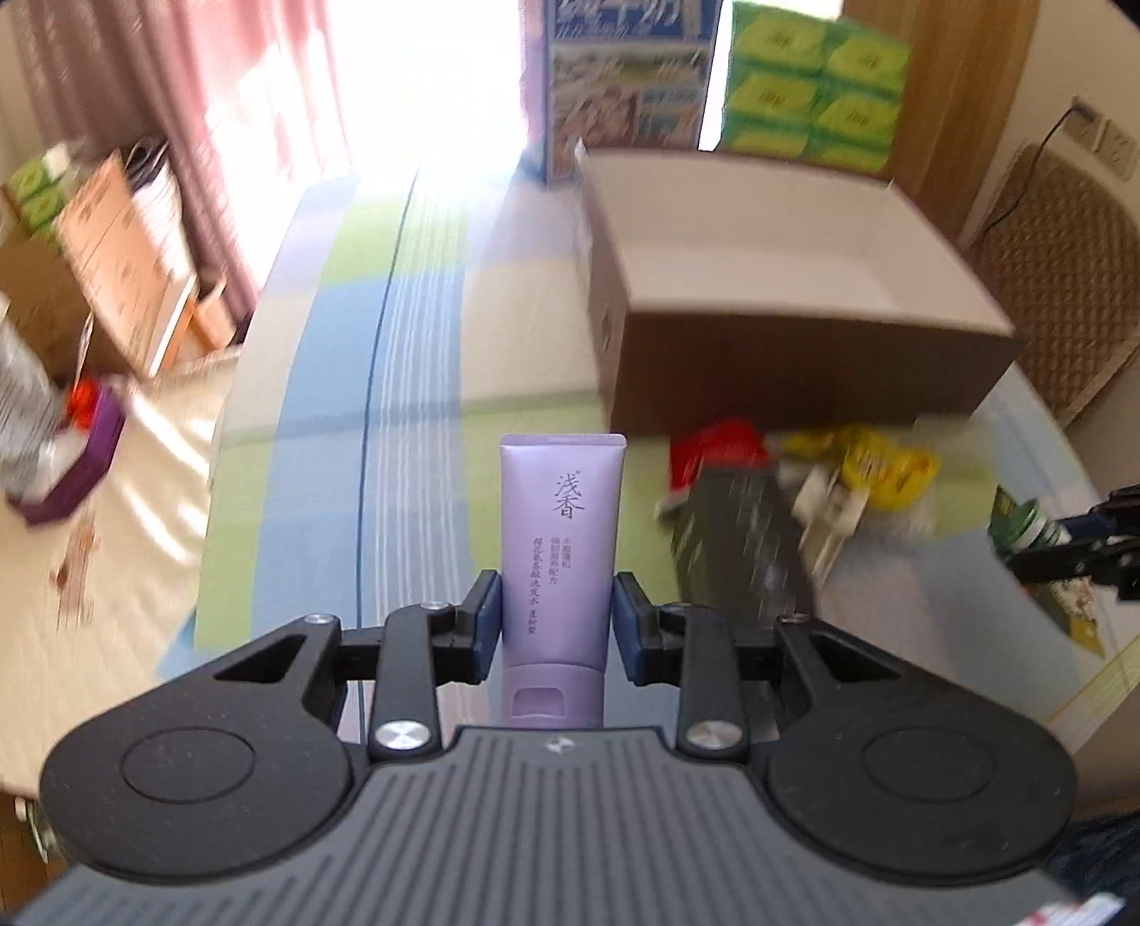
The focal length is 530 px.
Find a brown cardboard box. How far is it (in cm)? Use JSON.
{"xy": [892, 333], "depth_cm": 28.0}
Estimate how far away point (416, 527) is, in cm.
32.8
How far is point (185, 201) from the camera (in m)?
1.132
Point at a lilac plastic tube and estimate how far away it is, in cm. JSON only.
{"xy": [560, 480], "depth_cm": 13.7}
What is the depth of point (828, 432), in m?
0.358
